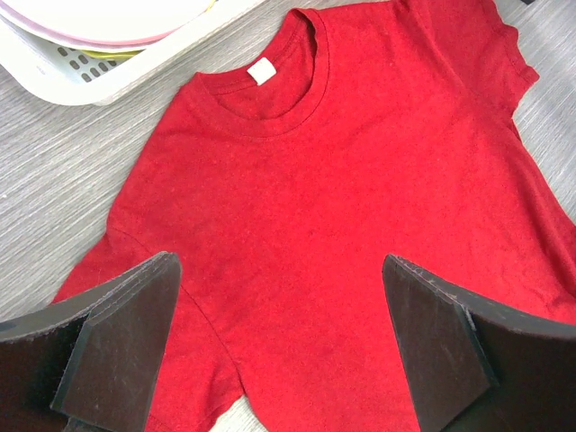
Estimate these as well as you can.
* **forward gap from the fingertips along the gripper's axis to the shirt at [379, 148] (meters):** 0.250
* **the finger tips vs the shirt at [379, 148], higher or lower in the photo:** lower
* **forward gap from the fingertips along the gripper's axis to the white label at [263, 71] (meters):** 0.285
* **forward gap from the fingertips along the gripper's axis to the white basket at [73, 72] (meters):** 0.234
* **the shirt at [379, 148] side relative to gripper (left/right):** right
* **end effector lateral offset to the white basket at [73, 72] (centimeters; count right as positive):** -19.7
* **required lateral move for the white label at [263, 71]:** left
